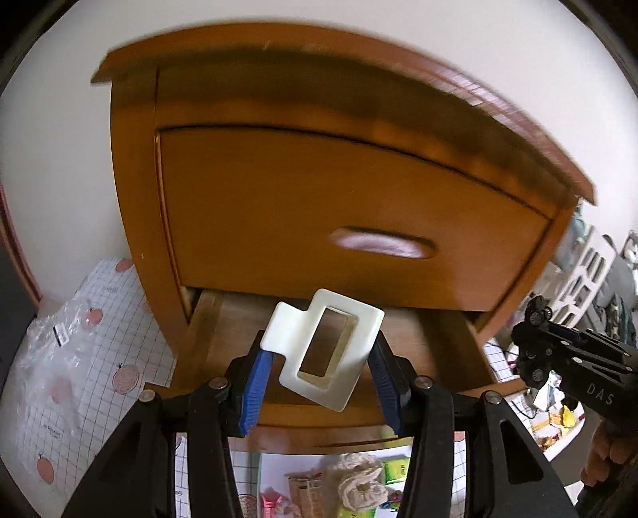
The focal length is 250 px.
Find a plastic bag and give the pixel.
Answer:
(52, 358)

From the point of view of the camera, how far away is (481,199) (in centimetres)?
15.0

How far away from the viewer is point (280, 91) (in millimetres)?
113

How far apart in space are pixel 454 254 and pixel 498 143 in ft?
0.331

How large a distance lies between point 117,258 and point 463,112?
0.843 metres

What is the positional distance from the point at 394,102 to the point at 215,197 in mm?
134

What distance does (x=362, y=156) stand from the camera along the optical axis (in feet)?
0.462

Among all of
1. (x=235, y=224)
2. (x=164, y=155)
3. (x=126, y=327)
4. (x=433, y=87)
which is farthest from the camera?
(x=126, y=327)

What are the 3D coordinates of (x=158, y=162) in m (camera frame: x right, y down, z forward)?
(-0.113, -0.077, 0.134)

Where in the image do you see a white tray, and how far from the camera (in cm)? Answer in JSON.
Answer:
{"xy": [271, 469], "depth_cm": 28.0}

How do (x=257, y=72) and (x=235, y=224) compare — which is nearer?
(x=257, y=72)

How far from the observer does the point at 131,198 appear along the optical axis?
14.7 centimetres

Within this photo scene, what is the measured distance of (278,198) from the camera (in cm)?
16.2

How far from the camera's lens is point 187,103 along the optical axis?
0.111m

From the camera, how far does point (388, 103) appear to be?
0.376ft

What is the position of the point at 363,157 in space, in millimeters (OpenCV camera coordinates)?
(29, -72, 141)

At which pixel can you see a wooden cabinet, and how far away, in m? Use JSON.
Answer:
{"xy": [278, 191], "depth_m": 0.159}

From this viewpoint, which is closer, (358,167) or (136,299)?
(358,167)

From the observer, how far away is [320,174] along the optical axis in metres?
0.151

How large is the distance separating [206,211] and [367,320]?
13.8 centimetres
